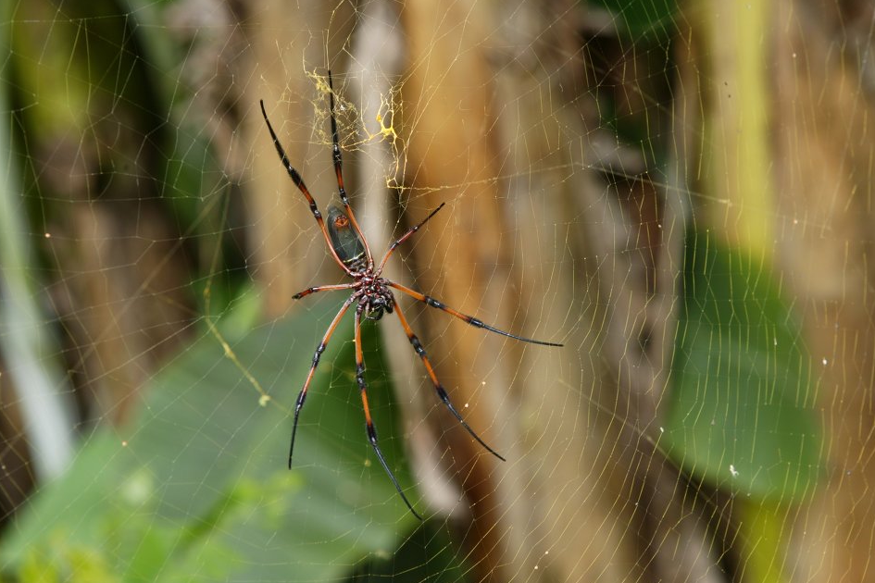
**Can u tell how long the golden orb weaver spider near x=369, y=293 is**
11.5 centimetres

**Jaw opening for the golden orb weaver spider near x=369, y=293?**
6.9 centimetres

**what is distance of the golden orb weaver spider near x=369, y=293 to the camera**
36.1 centimetres

